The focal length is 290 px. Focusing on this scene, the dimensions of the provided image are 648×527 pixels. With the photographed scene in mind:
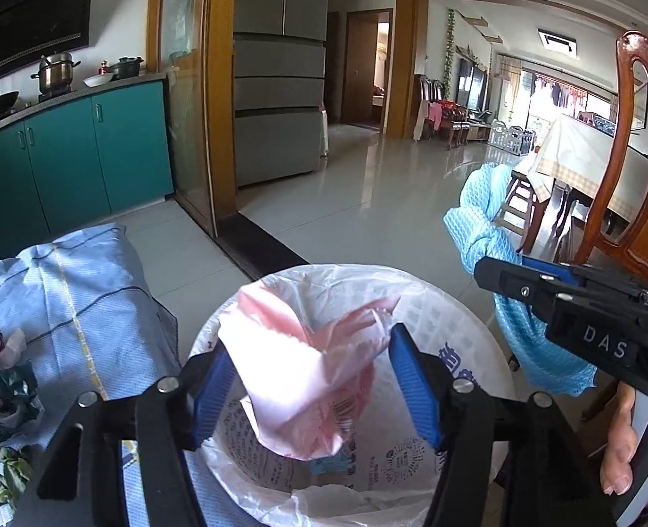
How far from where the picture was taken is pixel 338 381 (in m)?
0.097

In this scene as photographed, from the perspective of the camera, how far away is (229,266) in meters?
1.106

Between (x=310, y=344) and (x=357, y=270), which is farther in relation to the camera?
(x=357, y=270)

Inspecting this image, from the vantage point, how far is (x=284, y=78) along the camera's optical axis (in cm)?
151.1

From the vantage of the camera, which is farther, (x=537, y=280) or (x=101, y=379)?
(x=101, y=379)

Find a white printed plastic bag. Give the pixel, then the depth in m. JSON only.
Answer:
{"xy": [467, 330], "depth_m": 0.267}

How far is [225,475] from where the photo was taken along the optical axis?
0.132 m

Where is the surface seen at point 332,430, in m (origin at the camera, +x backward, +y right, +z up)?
(-0.107, 0.004, -0.070)

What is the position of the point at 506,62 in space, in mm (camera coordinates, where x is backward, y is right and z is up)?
(-4163, 4000, 4255)

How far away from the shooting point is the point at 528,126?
445.0cm

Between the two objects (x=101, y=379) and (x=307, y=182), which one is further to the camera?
(x=307, y=182)

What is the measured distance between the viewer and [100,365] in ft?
0.561

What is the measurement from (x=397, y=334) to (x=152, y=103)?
5.641 ft

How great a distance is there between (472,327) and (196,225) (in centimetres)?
138.5

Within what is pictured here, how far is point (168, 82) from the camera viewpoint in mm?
1194

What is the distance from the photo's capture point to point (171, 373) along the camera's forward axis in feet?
0.643

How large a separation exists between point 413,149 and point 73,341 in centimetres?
358.3

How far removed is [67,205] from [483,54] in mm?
6740
